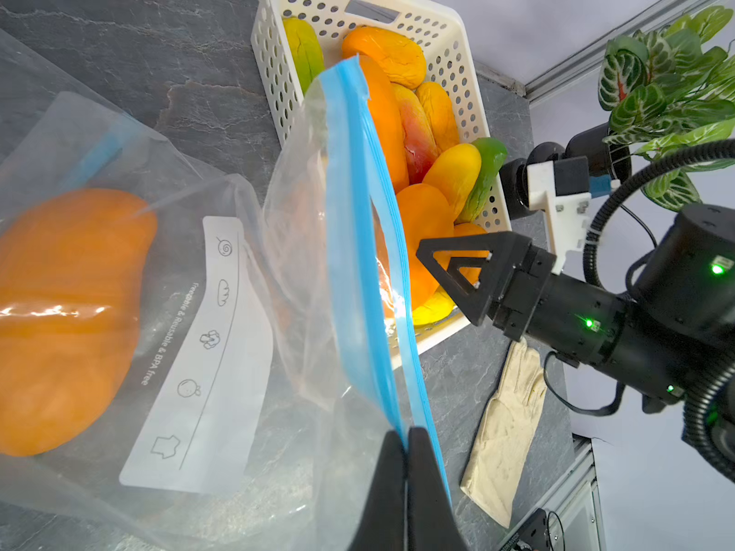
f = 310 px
Seen from the camera, pixel [551, 41] lies at a depth of 52.4 centimeters.
Seen from the camera, pixel [141, 39] lies at a depth of 27.6 centimeters.
Seen from the camera, pixel [575, 297] lies at a depth of 19.9 centimeters.
Seen from the camera, pixel [623, 317] lies at a depth of 18.6 centimeters.
Seen from the camera, pixel [516, 97] lies at a depth of 58.6 centimeters.
Seen from the camera, pixel [73, 373] lies at a depth of 19.4 centimeters.
The 3D distance between pixel [551, 41] and pixel [73, 373] comes to 74.7 centimeters.
Pixel [685, 73] sits 29.4 centimeters from the camera.
